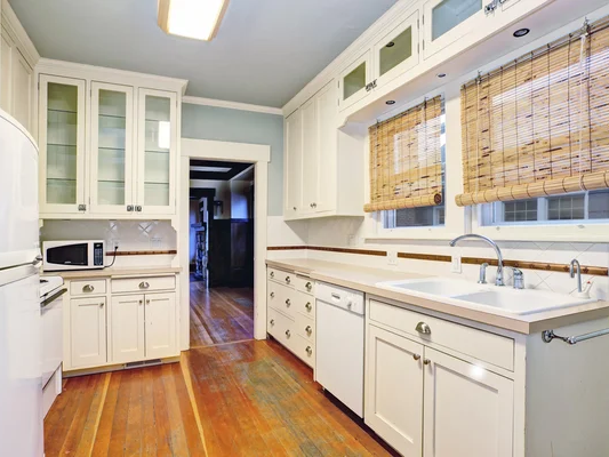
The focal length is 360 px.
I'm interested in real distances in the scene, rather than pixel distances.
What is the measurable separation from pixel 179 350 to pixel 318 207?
1850mm

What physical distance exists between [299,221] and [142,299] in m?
1.86

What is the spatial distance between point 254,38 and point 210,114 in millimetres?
1369

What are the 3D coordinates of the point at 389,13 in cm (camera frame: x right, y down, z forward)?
(52, -134, 224)

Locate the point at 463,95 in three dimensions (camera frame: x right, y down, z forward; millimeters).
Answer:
(935, -786, 2140)

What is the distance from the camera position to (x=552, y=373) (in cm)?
130

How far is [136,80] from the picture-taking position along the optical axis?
3143 millimetres

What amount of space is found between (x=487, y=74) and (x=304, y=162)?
1855 millimetres

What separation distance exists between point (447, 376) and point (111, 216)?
2.87 m

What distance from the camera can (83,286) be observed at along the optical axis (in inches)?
112

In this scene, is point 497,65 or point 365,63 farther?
point 365,63

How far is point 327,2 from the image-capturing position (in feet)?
7.09

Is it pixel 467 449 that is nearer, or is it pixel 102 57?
pixel 467 449

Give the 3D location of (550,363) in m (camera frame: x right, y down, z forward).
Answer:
(0.87, 0.48, 1.29)

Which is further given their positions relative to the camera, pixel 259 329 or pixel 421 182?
pixel 259 329

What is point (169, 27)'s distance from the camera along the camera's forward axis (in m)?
2.08

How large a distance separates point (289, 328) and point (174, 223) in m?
1.48

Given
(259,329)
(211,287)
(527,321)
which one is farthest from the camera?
(211,287)

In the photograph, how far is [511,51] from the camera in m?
1.87

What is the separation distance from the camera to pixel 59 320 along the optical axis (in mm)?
2421

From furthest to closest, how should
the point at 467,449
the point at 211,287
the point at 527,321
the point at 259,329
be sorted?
the point at 211,287, the point at 259,329, the point at 467,449, the point at 527,321

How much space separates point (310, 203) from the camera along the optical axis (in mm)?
3392

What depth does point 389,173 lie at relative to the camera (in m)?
2.76
